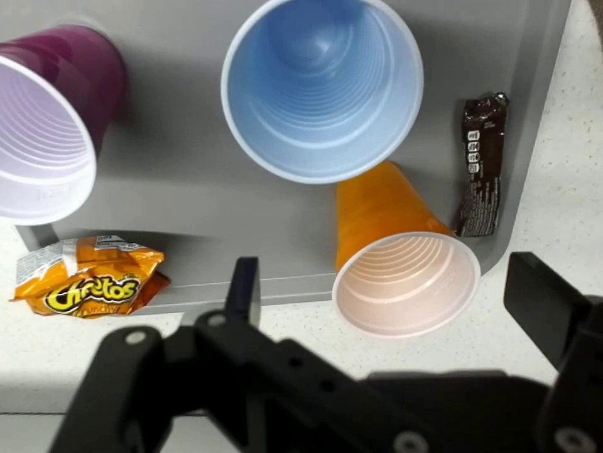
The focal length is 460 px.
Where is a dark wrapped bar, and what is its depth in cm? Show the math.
Position in the image: (481, 165)
Opposite edges: (475, 237), (486, 94)
Span in the image = sqrt((486 - 475)**2 + (237 - 94)**2) = 143 px
Physical span ~ 11.7 cm
Depth = focal length * physical span / span in the image = 460 * 11.7 / 143 = 37.6 cm
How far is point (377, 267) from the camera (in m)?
0.333
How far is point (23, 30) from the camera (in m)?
0.304
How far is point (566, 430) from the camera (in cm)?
7.3
